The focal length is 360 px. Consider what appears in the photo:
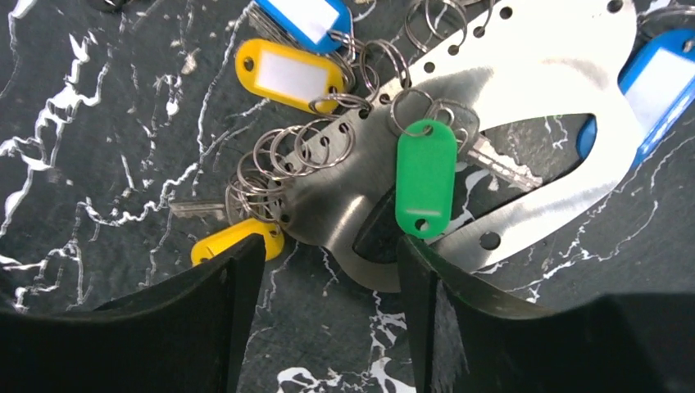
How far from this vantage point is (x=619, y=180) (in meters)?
0.125

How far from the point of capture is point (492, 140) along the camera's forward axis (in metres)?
0.135

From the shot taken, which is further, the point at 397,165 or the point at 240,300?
the point at 397,165

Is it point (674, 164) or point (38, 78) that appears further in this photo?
point (38, 78)

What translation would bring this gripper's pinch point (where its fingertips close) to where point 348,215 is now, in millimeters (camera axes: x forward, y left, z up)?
(7, -8, 11)

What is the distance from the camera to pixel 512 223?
0.455 ft

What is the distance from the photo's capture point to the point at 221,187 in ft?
0.555

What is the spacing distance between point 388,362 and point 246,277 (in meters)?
0.085

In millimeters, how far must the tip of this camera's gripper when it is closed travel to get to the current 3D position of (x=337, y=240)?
11

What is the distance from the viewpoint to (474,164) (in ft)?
0.455

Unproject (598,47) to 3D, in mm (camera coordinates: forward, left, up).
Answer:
(118, -84, 52)

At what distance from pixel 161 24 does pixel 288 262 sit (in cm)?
12.3

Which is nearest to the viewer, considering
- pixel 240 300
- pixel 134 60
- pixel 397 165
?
pixel 240 300

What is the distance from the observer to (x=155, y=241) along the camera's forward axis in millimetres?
186

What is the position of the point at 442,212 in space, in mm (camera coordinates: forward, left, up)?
(139, -37, -5)

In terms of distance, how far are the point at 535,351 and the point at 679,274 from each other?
0.404ft

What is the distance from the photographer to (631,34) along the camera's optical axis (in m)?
0.116

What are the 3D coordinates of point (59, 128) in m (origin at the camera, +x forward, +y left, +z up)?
(0.186, 0.153, 0.038)

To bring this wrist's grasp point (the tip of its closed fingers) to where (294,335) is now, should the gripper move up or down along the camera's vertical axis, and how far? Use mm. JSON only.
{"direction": "down", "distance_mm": 50}

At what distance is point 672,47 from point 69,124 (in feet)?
0.851

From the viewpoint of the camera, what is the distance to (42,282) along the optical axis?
0.216 metres

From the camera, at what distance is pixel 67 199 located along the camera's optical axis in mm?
196

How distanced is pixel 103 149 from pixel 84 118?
0.018 m

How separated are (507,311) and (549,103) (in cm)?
9.2

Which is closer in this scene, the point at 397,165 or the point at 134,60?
the point at 397,165

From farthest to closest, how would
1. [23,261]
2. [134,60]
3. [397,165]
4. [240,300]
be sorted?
1. [23,261]
2. [134,60]
3. [397,165]
4. [240,300]

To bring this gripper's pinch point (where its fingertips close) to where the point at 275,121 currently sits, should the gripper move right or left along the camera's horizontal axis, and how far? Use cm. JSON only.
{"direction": "left", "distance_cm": 2.4}
